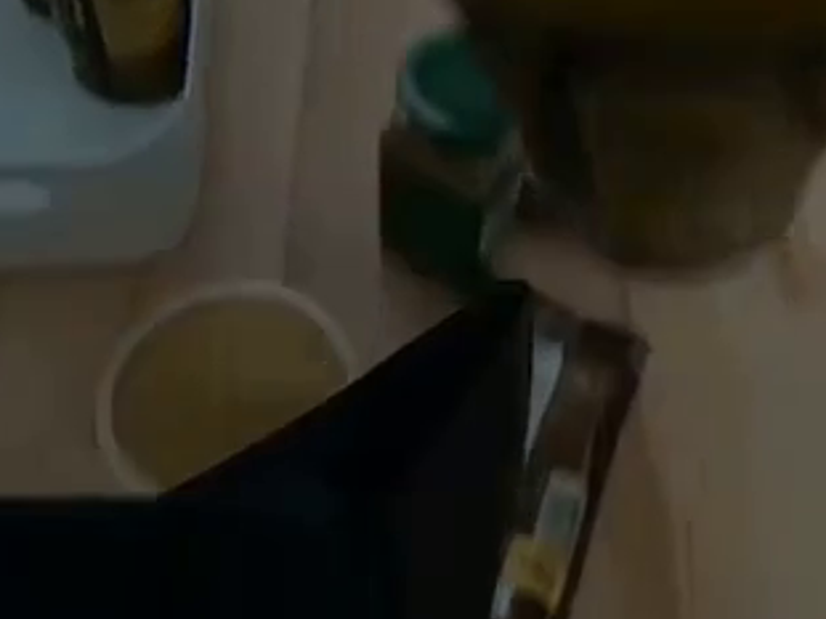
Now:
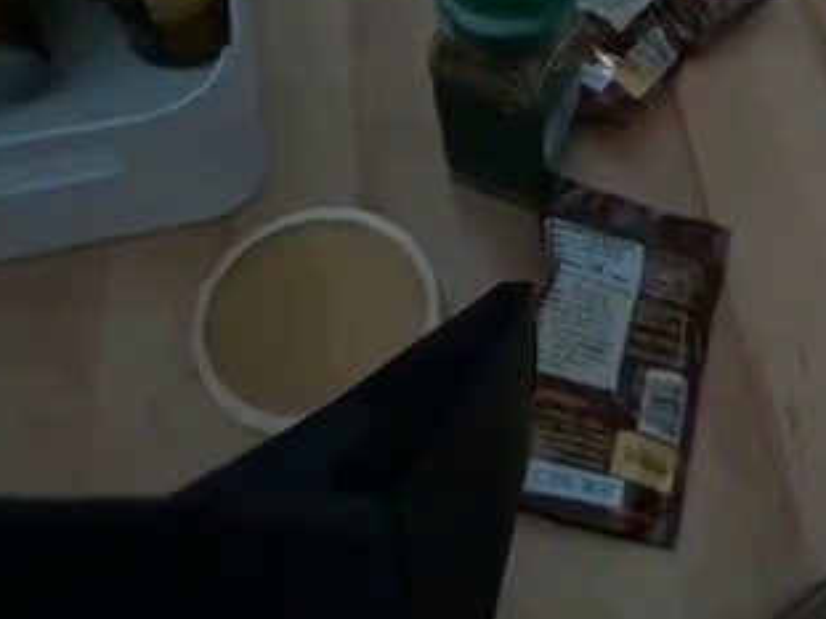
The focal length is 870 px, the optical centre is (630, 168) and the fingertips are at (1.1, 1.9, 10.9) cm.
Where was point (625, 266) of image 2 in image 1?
[543, 365]
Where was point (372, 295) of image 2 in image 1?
[289, 380]
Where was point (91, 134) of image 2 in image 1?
[25, 169]
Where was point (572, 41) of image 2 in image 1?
[516, 148]
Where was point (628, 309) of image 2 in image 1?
[541, 408]
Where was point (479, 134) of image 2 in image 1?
[417, 216]
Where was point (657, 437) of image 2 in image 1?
[551, 548]
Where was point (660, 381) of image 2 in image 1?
[561, 488]
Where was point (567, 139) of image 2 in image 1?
[502, 237]
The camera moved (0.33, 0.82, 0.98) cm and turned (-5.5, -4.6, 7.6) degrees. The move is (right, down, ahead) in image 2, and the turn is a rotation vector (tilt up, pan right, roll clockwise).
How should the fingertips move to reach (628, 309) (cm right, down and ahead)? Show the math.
Match in image 1: (541, 408)
Lens distortion: small, but the parallax is too slight for a reliable depth
Estimated depth ~ 31.9 cm
Right of the camera = (x - centre x) * depth / focal length = (628 - 630) * 31.9 / 870 = -0.1 cm
Down from the camera = (y - centre y) * depth / focal length = (309 - 168) * 31.9 / 870 = 5.2 cm
From the fingertips = (right, down, depth) - fingertips = (-0.1, 5.2, 31.9) - (1.1, 1.9, 10.9) = (-1.2, 3.3, 21.0) cm
Between the fingers? no
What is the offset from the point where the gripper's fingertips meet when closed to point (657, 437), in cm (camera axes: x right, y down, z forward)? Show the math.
Match in image 1: (551, 548)
Lens distortion: small, but the parallax is too slight for a reliable depth
Estimated depth ~ 30.0 cm
Right of the camera = (x - centre x) * depth / focal length = (657 - 630) * 30.0 / 870 = 0.9 cm
Down from the camera = (y - centre y) * depth / focal length = (437 - 168) * 30.0 / 870 = 9.3 cm
From the fingertips = (right, down, depth) - fingertips = (0.9, 9.3, 30.0) - (1.1, 1.9, 10.9) = (-0.2, 7.4, 19.1) cm
Between the fingers? no
